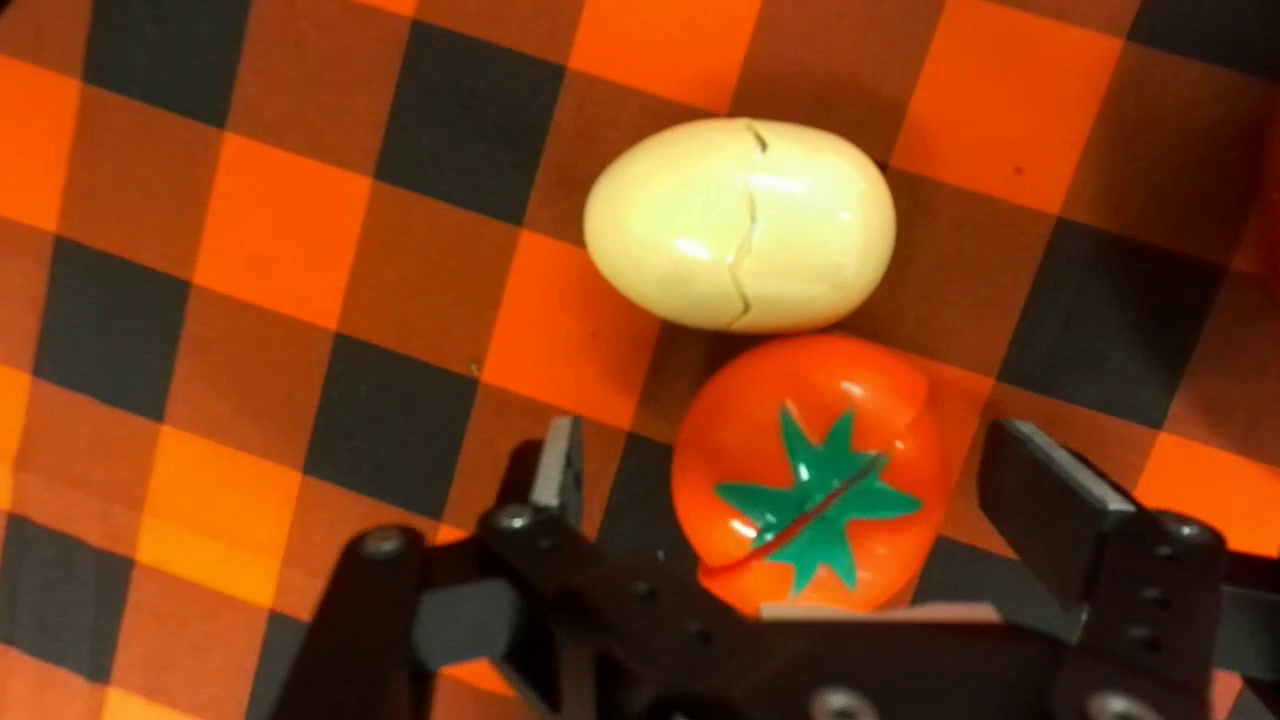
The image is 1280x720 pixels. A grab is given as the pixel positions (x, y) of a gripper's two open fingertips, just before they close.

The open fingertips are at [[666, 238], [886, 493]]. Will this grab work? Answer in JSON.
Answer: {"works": false, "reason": "too_narrow"}

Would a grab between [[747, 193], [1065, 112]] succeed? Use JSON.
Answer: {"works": false, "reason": "finger_hits_object"}

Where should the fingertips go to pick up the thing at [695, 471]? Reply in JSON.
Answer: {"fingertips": [[629, 380], [923, 309]]}

